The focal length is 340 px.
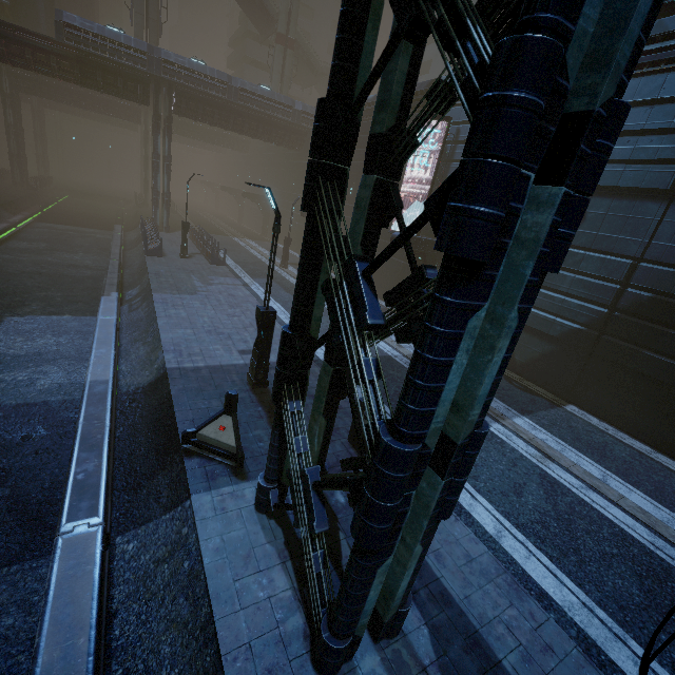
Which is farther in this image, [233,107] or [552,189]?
[233,107]

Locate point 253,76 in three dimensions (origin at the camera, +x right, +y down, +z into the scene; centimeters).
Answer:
(-1234, -3843, 4969)

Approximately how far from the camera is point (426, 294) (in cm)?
410

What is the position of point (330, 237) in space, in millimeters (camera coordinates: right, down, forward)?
(-82, -1195, 4047)

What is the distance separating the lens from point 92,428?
792 cm

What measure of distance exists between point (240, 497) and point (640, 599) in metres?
7.76

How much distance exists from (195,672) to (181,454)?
12.5 feet

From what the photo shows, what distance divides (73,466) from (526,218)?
884cm

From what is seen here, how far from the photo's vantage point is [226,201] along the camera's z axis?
63156 millimetres

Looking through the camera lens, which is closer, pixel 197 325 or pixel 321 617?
pixel 321 617

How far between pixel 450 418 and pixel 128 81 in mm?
35886

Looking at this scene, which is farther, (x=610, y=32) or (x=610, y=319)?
(x=610, y=319)

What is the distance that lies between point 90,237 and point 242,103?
1744cm

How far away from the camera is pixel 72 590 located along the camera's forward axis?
195 inches

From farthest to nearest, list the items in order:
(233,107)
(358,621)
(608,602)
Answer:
(233,107) > (608,602) > (358,621)

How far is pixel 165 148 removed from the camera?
97.0ft

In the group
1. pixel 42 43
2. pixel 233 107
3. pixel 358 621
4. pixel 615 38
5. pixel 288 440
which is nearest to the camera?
pixel 615 38

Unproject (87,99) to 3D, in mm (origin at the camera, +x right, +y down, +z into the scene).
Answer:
(-29432, -27945, 39656)

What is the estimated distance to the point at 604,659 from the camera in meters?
5.21

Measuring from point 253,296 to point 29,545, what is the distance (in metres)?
14.2

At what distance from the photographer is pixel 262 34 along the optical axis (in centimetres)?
4253

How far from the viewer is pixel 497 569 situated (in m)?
6.29

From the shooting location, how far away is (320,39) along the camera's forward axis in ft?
174
